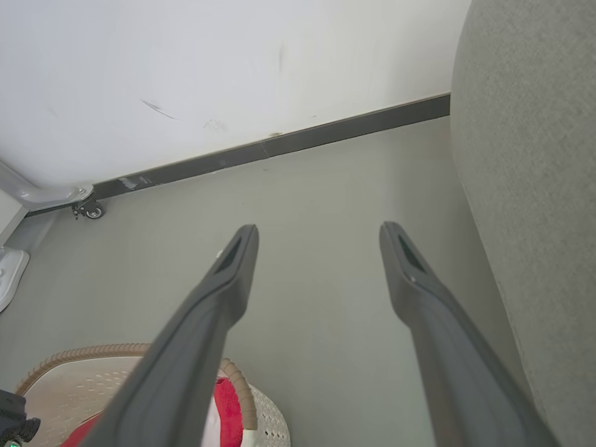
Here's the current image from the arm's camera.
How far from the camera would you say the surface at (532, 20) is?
~16.3 cm

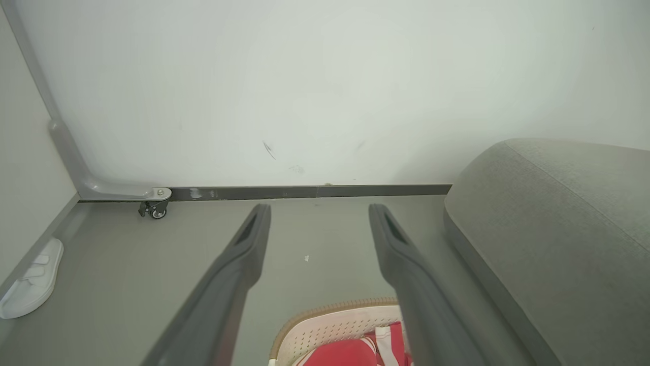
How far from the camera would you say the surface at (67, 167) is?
~54.0 cm

